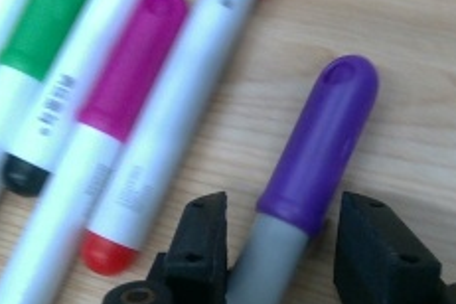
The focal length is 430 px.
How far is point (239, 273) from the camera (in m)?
0.11
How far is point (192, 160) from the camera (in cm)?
12.5
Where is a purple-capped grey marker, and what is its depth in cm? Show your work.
Position in the image: (306, 176)
Endpoints: (248, 241), (296, 264)
Span in pixels = sqrt((296 - 248)^2 + (264 - 241)^2) = 53 px
True span ≈ 1.3 cm
Depth = focal length * true span / span in pixels = 430 * 1.3 / 53 = 10.5 cm
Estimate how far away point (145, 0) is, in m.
0.12
